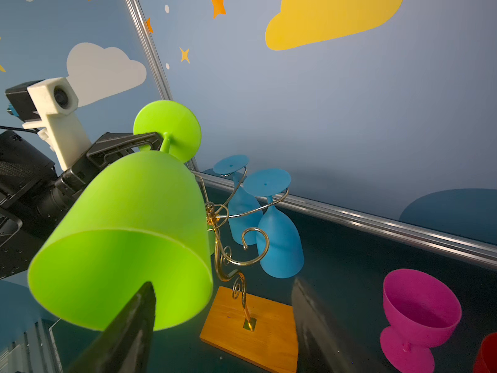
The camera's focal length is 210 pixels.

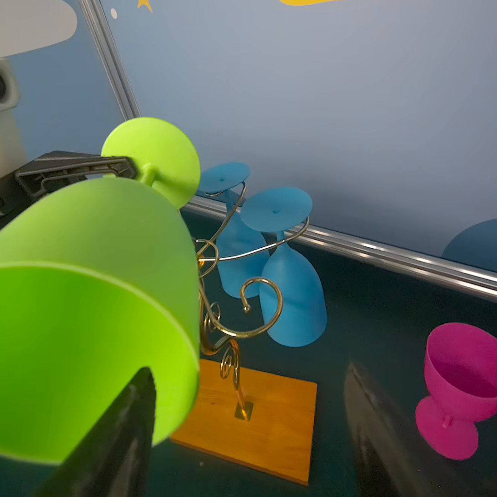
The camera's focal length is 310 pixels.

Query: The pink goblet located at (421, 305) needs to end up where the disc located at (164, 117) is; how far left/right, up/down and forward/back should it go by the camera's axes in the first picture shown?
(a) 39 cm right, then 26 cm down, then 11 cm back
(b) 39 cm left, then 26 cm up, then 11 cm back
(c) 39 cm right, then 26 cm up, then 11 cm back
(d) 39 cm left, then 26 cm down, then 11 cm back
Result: (b) 39 cm left, then 26 cm up, then 11 cm back
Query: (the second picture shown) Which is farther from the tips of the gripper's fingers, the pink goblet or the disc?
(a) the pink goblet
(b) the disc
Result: (a) the pink goblet
